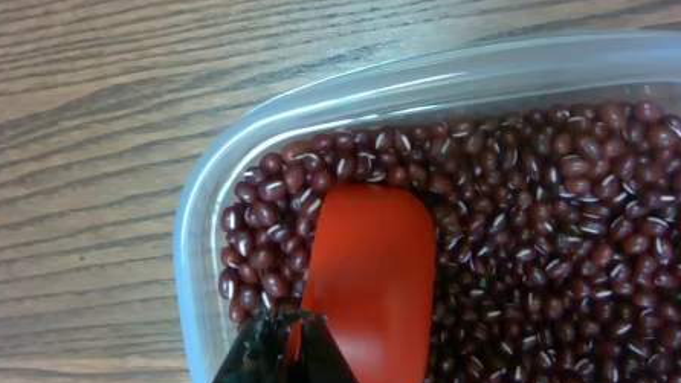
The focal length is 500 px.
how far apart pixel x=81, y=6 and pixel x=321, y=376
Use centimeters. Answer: 19.8cm
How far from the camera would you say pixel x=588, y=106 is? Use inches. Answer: 5.8in
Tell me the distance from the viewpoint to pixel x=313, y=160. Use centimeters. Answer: 15.2cm
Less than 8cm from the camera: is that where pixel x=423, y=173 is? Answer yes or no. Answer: no
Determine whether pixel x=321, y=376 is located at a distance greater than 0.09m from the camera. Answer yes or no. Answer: no
